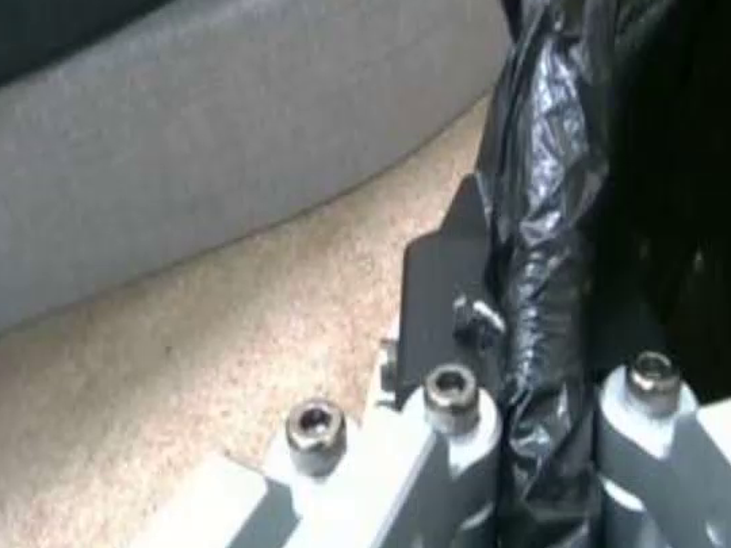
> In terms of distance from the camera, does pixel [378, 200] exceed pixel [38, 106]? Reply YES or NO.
YES
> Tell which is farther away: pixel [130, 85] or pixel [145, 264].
pixel [145, 264]
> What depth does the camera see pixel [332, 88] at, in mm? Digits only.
538
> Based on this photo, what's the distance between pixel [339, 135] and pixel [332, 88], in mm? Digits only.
38
